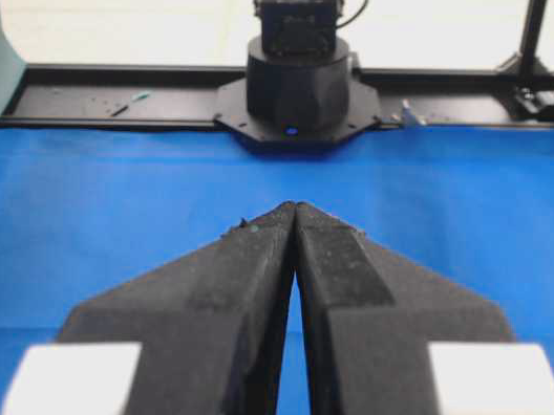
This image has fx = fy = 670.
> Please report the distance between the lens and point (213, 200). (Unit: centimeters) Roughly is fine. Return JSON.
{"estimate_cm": 69}
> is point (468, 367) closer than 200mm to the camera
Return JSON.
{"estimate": true}
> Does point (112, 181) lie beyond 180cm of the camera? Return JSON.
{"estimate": false}
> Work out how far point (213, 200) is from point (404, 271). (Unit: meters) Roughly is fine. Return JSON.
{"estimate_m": 0.59}
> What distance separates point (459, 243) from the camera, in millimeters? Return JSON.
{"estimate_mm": 636}
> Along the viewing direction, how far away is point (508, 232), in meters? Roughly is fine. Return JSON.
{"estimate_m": 0.65}
